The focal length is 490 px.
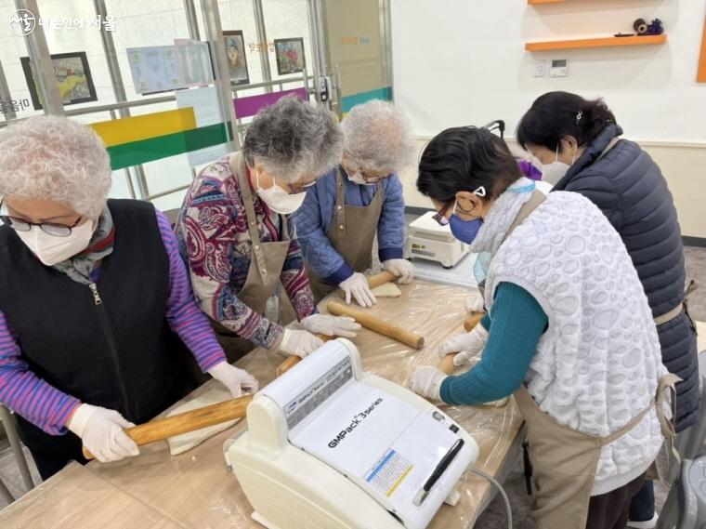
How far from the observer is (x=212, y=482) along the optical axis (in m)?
1.05

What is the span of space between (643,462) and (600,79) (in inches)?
137

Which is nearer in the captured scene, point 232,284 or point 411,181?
point 232,284

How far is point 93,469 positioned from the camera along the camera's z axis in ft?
3.63

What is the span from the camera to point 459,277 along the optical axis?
2.02m

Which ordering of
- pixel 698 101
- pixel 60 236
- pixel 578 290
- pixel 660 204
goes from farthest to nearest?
pixel 698 101
pixel 660 204
pixel 60 236
pixel 578 290

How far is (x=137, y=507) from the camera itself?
39.4 inches

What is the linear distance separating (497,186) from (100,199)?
32.3 inches

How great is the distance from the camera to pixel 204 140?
3.37m

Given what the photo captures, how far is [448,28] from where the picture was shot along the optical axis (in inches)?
167

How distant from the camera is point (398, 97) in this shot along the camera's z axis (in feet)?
15.7

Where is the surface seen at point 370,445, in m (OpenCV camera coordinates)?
(0.03, 0.32, 0.87)

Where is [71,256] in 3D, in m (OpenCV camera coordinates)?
(-0.61, -0.02, 1.07)

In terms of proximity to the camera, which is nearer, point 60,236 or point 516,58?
point 60,236

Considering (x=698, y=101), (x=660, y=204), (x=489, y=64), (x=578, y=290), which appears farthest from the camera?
(x=489, y=64)

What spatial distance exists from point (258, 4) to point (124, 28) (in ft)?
4.12

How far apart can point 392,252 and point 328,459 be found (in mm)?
1294

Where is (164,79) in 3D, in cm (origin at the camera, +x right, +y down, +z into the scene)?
(-118, -116, 307)

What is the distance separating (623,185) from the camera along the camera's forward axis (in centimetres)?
133

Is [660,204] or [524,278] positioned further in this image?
[660,204]

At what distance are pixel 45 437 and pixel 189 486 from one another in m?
0.50

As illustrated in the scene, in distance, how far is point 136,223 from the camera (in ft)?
3.91

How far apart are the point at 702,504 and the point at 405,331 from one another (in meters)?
0.89
